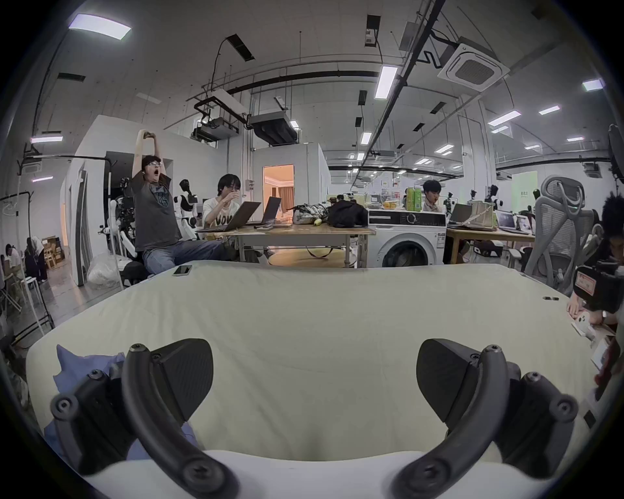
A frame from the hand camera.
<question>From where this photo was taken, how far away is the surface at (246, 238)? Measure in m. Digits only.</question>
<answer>1.24</answer>
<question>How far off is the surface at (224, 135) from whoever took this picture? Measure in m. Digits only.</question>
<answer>4.74</answer>
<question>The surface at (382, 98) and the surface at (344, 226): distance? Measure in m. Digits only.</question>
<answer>3.99</answer>
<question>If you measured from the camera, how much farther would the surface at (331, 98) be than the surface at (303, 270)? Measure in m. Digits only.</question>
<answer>4.23</answer>
